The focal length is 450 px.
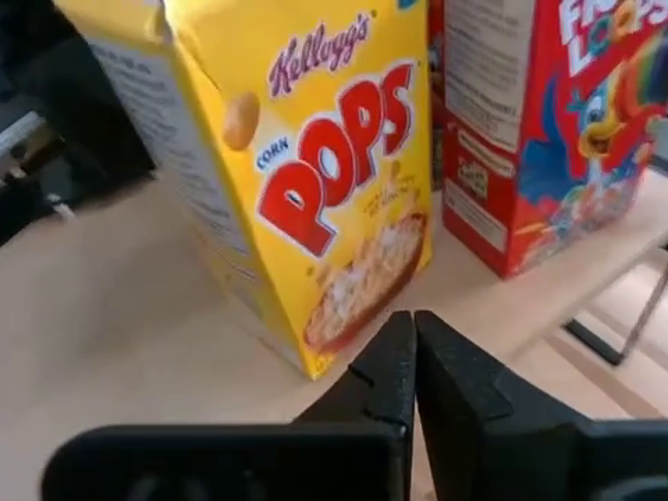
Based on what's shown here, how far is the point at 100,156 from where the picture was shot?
181 millimetres

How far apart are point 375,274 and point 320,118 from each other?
0.07 metres

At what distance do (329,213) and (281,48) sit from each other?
0.05m

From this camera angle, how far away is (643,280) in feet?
1.08

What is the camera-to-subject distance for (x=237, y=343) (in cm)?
18.0

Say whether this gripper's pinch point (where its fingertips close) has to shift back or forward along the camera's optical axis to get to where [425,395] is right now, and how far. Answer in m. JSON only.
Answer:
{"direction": "back", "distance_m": 0.023}

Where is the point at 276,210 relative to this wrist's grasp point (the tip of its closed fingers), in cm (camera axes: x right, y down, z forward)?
(-3.4, -2.8, 0.1)

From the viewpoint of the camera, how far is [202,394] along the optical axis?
0.547 ft

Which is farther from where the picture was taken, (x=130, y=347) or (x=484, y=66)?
(x=130, y=347)

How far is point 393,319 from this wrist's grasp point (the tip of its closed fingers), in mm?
12

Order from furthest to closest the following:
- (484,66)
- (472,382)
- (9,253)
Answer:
(9,253)
(484,66)
(472,382)

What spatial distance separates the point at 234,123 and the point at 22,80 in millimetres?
113

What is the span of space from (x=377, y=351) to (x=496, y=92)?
0.284 feet

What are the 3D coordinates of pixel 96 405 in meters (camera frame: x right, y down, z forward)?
(-0.086, 0.057, 0.172)

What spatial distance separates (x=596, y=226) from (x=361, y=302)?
0.350 feet

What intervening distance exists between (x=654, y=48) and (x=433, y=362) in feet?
0.41

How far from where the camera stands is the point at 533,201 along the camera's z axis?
148mm

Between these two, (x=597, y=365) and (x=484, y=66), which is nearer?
(x=484, y=66)

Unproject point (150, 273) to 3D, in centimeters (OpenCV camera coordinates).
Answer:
(-8.4, 1.1, 21.7)

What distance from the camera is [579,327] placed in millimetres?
313

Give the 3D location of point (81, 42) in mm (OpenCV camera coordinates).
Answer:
(-85, -71, 160)

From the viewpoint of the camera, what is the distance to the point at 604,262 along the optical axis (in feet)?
0.57

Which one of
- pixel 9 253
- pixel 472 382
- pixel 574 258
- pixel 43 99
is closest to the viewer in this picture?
pixel 472 382

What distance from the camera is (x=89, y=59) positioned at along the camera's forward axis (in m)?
0.16

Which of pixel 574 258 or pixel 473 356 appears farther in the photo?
pixel 574 258

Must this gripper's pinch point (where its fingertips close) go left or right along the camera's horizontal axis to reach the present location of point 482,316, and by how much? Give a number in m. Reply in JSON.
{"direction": "right", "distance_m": 0.036}

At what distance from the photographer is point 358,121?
4.49 inches
